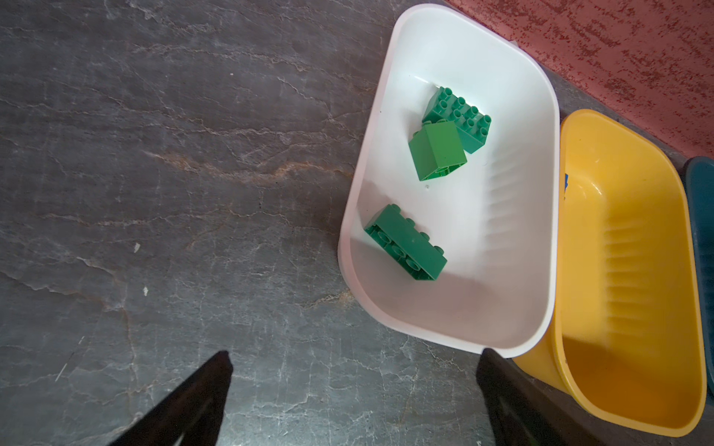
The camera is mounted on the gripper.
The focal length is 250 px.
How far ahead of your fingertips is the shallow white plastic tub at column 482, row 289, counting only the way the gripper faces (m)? 0.110m
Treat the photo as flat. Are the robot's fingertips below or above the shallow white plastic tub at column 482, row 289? below
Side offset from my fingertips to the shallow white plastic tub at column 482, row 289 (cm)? 11.6cm right
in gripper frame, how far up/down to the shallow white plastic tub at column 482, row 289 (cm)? 6.2cm down
